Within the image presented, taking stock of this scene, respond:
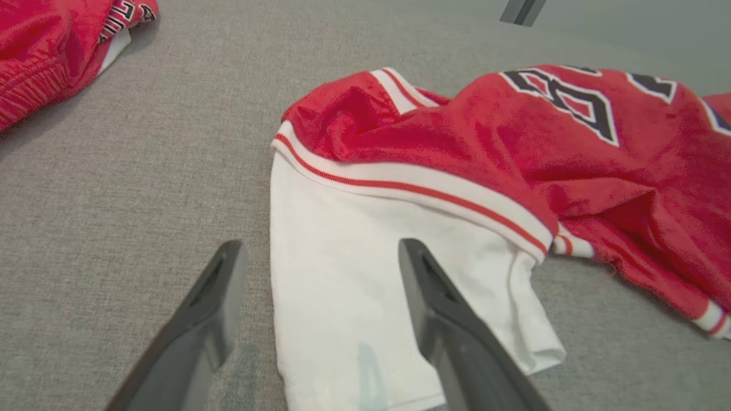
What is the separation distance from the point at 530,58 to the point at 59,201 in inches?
14.25

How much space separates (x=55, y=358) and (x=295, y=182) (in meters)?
0.122

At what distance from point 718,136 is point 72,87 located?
34.9cm

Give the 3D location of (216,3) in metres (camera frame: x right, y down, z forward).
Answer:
(-0.124, -0.168, 0.312)

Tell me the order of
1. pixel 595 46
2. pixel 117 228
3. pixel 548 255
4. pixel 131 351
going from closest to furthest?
pixel 131 351 < pixel 117 228 < pixel 548 255 < pixel 595 46

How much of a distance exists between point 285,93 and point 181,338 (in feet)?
0.652

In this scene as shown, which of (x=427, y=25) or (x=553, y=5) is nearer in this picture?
(x=427, y=25)

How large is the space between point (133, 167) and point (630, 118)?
0.868 feet

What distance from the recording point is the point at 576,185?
0.670 ft

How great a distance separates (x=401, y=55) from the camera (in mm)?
301

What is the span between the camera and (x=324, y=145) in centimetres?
19.8

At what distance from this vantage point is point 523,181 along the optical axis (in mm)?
187

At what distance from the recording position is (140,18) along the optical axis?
0.237 m

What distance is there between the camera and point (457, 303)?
3.27 inches

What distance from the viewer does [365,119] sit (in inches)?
8.36

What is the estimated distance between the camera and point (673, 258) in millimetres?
198

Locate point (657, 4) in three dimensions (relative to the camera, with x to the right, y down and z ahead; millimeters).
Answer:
(496, -343, 683)

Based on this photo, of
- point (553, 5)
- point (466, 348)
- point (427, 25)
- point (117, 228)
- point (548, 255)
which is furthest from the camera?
point (553, 5)

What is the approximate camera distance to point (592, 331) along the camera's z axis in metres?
0.188

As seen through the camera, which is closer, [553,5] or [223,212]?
[223,212]

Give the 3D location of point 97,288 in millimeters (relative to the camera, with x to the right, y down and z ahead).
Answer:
(-113, 35, 149)

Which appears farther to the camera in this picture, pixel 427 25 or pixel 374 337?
pixel 427 25

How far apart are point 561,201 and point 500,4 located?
58.8cm
